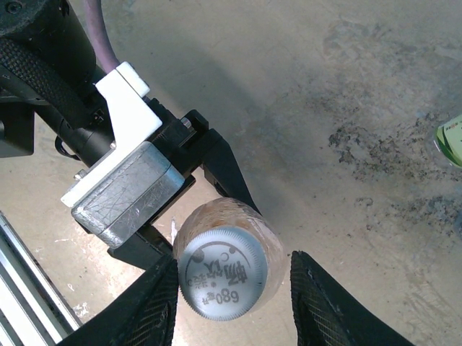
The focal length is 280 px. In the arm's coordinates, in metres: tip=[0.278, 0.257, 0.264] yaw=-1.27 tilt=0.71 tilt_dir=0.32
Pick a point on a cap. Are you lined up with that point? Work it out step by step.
Cap: at (222, 273)
Spot straight below the gripper: (235, 267)
Error right in the picture ~ -0.005 m
Error up in the picture ~ -0.002 m
Picture right, in the arm's axes = (cos(yaw), sin(yaw)) = (cos(-1.27), sin(-1.27)) = (0.296, -0.955)
Picture up, in the arm's axes = (-sin(yaw), cos(yaw)) = (0.955, 0.296)
Move = error right * picture right + error up * picture up = -0.005 * (0.296, -0.955) + (-0.002) * (0.955, 0.296) = (-0.003, 0.004) m
Target = tip + move = (0.278, 0.257) + (-0.003, 0.004) = (0.275, 0.261) m
Length of the move = sqrt((-0.003)**2 + 0.004**2) = 0.005 m
Lined up (within 0.02 m)? 0.005 < 0.02, so yes
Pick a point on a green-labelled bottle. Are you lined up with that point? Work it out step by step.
Green-labelled bottle: at (451, 141)
Spot straight below the gripper: (235, 267)
Error right in the picture ~ 0.237 m
Error up in the picture ~ 0.113 m
Picture right, in the arm's axes = (cos(yaw), sin(yaw)) = (cos(-1.27), sin(-1.27)) = (0.296, -0.955)
Picture up, in the arm's axes = (-sin(yaw), cos(yaw)) = (0.955, 0.296)
Move = error right * picture right + error up * picture up = 0.237 * (0.296, -0.955) + 0.113 * (0.955, 0.296) = (0.178, -0.193) m
Target = tip + move = (0.278, 0.257) + (0.178, -0.193) = (0.456, 0.064) m
Length of the move = sqrt(0.178**2 + (-0.193)**2) = 0.263 m
Lined up (within 0.02 m)? 0.263 >= 0.02, so no
